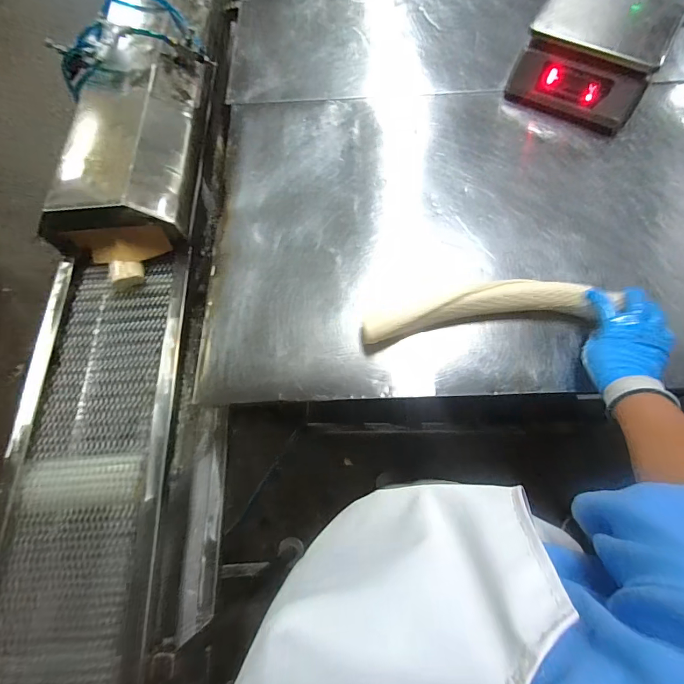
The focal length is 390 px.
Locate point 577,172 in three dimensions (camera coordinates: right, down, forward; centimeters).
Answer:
(41.8, -30.1, 64.4)

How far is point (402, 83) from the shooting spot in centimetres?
74.6

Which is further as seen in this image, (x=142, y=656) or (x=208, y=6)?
(x=208, y=6)

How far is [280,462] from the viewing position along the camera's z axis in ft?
4.277

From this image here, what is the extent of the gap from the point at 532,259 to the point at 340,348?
339mm

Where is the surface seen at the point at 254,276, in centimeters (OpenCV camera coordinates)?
(-14.1, -10.8, 62.8)

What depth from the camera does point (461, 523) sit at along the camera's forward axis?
268 mm

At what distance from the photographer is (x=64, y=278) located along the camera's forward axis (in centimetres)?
64.7

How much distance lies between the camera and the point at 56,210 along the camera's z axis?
0.561 meters

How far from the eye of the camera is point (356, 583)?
27.4cm

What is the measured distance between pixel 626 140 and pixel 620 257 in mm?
248

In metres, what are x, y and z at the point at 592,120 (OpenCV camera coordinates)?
(0.458, -0.404, 0.655)

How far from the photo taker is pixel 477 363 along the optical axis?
1.858 ft

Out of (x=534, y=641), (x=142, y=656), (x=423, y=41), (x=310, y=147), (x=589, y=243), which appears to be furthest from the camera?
(x=423, y=41)

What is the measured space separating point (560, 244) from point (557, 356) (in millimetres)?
189

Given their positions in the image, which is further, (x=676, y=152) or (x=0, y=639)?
(x=676, y=152)

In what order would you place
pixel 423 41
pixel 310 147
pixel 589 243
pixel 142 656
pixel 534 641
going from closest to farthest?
pixel 534 641 < pixel 142 656 < pixel 589 243 < pixel 310 147 < pixel 423 41

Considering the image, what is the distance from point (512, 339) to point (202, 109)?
69.2cm

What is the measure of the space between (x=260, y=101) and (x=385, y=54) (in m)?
0.289

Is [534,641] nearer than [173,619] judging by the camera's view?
Yes

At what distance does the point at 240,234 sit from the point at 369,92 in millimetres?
400

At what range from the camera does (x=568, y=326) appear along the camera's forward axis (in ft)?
1.825

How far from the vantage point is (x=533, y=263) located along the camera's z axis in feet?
1.948
